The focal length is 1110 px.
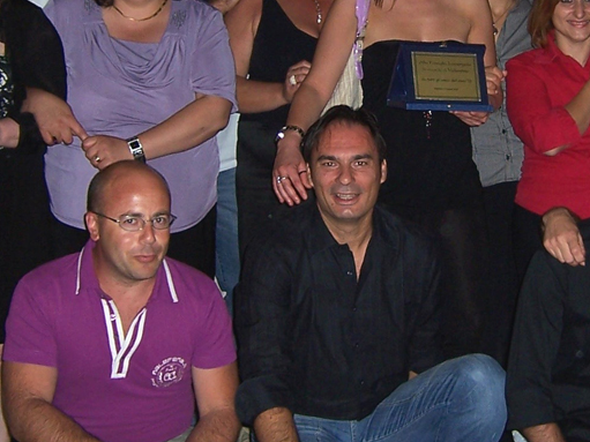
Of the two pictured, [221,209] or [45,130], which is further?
[221,209]

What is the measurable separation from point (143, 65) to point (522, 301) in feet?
5.23

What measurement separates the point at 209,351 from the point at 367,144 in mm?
819

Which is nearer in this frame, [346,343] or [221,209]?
[346,343]

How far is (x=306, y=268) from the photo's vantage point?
3620mm

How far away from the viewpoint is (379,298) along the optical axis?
12.0 feet

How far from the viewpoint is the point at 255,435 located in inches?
136

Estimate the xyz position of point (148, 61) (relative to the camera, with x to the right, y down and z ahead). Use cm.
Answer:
(-53, -58, 404)

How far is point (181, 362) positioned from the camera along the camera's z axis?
11.6 ft

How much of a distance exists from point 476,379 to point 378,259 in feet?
1.63

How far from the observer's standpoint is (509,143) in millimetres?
4264

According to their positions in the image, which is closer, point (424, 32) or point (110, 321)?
point (110, 321)

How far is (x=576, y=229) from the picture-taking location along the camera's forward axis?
12.0 feet

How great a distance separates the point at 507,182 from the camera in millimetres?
4262

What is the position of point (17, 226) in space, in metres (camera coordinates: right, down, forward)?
(-0.96, 0.01, 3.96)

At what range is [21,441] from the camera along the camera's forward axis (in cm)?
335

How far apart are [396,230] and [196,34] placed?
1.08 m

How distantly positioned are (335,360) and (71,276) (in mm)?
885

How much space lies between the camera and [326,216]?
12.0ft

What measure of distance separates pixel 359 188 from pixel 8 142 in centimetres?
120

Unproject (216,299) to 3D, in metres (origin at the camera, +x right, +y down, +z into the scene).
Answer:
(-0.25, 0.25, 3.59)
